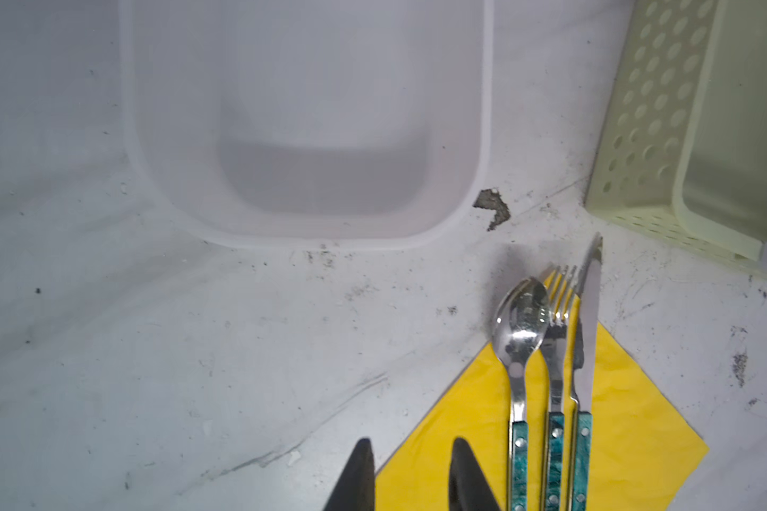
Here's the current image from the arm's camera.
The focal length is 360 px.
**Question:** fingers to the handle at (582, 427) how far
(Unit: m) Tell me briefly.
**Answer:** 0.219 meters from the fingertips.

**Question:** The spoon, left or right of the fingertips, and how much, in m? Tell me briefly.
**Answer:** It's 0.072 meters right.

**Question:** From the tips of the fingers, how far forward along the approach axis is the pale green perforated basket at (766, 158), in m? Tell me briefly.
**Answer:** Still 0.232 meters.

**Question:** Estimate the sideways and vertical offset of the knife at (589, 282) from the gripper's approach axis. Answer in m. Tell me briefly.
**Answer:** Go 0.133 meters right and 0.048 meters down.

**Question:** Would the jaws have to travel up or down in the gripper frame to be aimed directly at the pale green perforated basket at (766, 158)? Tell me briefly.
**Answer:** You'd move up.

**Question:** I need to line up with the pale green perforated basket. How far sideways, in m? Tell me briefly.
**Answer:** Best guess: 0.293 meters right.

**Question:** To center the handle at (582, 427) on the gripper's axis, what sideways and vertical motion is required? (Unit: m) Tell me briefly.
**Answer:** It's 0.125 meters right and 0.135 meters down.

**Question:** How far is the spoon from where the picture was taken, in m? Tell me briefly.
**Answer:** Its depth is about 0.233 meters.

